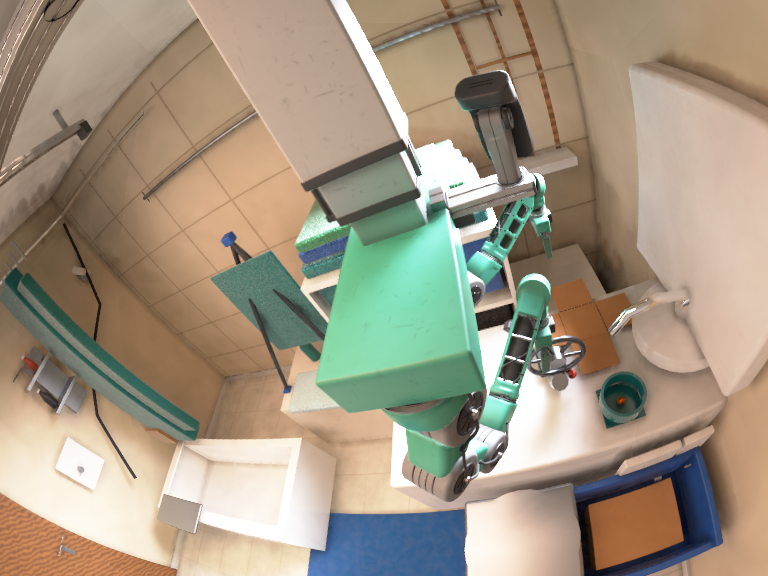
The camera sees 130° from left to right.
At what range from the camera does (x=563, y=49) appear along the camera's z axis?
3.703 feet

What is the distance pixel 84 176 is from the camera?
164.5 centimetres

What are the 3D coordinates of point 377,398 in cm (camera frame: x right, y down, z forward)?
(-0.8, 12.8, 37.7)

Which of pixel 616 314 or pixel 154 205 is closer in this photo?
pixel 616 314

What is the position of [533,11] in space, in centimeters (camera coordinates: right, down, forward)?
(66.0, -122.1, 103.1)

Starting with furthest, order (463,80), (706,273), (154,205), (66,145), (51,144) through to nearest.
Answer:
(154,205), (66,145), (51,144), (706,273), (463,80)

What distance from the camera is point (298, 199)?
180.0cm

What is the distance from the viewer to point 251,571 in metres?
1.65

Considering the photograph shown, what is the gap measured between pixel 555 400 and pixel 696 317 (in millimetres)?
550

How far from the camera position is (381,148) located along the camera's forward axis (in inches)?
15.55

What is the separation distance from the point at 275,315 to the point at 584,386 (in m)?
1.50

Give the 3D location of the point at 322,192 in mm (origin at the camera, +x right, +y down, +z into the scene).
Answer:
(-86, -134, 456)

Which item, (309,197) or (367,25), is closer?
(367,25)

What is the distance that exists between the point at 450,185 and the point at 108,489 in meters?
3.03

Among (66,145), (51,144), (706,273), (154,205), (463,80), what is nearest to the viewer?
(463,80)

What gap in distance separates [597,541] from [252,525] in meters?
1.71

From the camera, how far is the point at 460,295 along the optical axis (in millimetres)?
366

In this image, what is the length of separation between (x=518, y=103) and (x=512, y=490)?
1292mm

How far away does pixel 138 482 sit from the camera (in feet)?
6.22

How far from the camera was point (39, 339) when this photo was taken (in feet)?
4.61

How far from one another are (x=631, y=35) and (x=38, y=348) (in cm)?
358.5

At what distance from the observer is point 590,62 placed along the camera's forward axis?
1.01 metres

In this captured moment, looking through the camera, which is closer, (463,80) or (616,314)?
(463,80)
